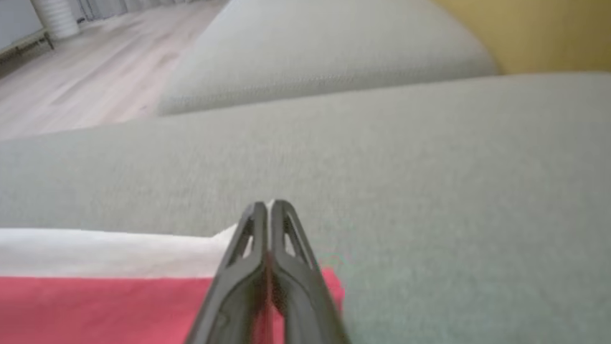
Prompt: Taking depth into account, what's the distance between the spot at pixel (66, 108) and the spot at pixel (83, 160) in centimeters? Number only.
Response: 151.5

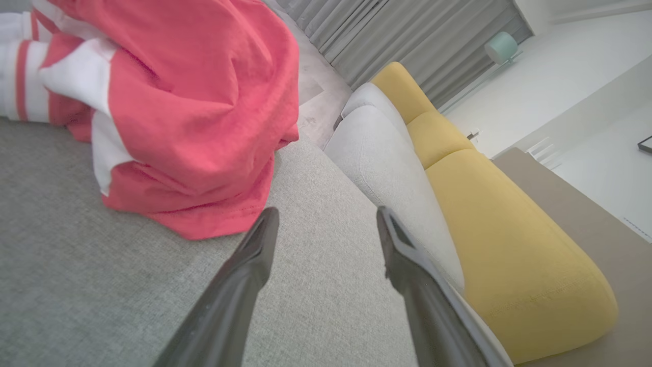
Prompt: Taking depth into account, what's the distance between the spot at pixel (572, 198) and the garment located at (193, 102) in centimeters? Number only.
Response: 160.6

